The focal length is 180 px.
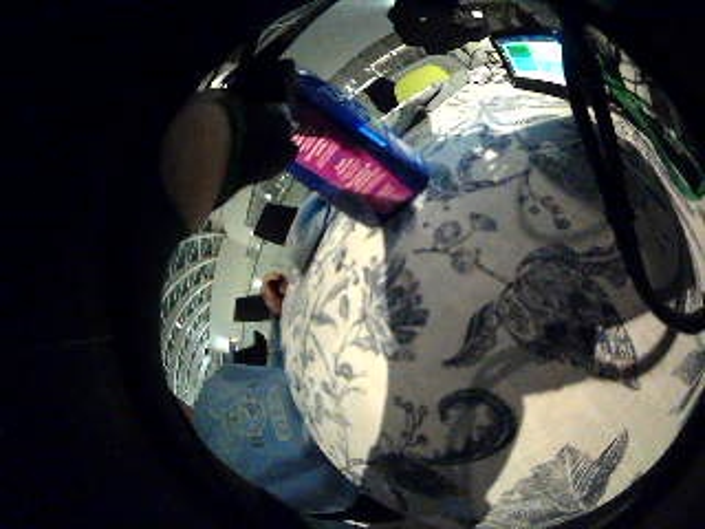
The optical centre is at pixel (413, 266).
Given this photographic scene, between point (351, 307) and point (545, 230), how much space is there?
16.4 centimetres

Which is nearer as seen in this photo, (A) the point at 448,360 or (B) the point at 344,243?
(A) the point at 448,360

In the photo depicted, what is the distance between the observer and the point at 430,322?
0.11 metres

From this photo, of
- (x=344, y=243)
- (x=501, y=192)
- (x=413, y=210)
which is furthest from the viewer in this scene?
(x=344, y=243)

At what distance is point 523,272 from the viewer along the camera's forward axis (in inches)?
3.26

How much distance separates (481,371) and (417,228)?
0.364ft

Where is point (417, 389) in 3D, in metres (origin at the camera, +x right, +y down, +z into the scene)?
(0.003, 0.075, 0.094)

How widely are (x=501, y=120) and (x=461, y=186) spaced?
102mm

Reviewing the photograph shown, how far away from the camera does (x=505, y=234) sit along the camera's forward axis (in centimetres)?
9.7

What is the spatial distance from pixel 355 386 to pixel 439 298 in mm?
102

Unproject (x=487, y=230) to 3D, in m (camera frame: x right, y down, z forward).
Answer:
(0.046, -0.022, 0.103)

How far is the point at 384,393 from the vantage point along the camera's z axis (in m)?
0.11

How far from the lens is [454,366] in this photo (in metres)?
0.09

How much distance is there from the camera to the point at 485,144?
0.13m

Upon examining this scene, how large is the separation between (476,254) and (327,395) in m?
0.19

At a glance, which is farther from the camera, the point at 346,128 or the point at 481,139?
the point at 481,139

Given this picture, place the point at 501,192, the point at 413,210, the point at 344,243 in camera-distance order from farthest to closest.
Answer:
the point at 344,243 → the point at 413,210 → the point at 501,192

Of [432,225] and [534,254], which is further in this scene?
[432,225]

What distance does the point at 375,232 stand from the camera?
0.18 m

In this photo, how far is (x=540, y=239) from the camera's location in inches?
3.18

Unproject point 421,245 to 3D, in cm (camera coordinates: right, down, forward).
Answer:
(0.6, -1.6, 13.4)

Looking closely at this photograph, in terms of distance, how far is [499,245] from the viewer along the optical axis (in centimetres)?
9.8
